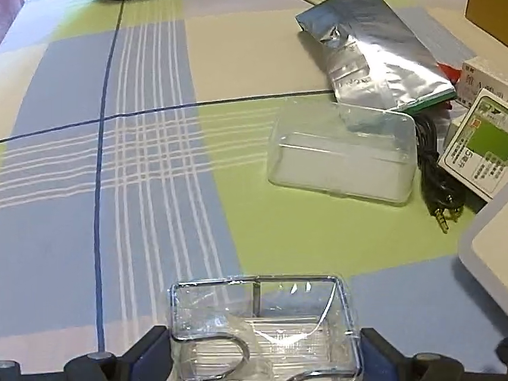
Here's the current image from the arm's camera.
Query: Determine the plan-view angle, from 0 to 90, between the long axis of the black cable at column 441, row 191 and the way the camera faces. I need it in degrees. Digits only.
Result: 1
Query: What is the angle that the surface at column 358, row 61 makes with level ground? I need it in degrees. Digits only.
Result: 38
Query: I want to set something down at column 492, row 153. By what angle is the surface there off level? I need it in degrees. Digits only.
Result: 57
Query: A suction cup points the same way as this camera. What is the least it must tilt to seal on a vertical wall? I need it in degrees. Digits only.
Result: 44
